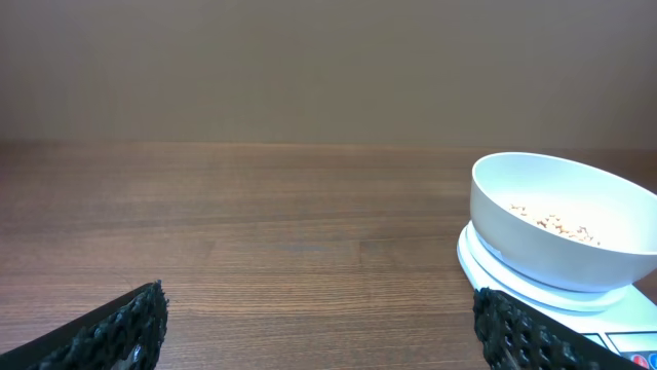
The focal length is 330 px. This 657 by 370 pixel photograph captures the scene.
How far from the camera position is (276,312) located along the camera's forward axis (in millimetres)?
294

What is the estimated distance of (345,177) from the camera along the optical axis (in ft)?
1.69

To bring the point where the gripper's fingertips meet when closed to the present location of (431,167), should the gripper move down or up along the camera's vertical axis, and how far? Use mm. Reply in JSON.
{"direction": "up", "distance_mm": 66}

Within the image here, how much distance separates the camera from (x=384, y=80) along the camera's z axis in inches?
22.53

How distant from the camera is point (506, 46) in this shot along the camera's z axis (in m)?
0.56

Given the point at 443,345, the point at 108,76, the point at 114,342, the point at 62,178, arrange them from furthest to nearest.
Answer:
the point at 108,76
the point at 62,178
the point at 443,345
the point at 114,342

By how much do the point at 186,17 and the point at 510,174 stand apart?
1.637 feet

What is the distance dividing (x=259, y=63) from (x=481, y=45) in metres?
0.37

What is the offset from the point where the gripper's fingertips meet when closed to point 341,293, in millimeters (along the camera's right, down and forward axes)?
(12, 68, 221)

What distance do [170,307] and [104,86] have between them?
0.43m

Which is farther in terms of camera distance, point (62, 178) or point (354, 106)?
point (354, 106)

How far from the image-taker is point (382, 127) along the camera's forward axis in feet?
2.03

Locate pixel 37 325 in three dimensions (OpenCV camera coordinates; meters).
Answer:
(-0.239, 0.114, 0.270)

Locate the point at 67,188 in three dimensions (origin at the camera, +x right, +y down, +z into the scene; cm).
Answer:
(-35.6, 0.3, 44.7)

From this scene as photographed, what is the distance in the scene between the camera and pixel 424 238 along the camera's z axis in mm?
395

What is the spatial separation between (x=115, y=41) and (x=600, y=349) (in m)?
0.64

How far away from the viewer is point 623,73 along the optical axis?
599 mm

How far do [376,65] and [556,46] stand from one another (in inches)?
12.32

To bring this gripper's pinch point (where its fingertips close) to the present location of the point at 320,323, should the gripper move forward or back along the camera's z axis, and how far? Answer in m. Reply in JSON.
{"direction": "forward", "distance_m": 0.192}

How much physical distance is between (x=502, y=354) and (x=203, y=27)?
56.1 centimetres

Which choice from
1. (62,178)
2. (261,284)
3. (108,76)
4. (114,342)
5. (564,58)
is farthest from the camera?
(564,58)

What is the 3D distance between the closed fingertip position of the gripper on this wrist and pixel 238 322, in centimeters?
21.9

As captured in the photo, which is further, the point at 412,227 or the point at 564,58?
the point at 564,58

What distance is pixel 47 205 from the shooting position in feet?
1.35

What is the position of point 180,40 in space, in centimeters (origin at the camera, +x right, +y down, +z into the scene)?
(-23.1, -22.6, 51.3)

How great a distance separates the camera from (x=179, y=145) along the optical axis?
584 mm
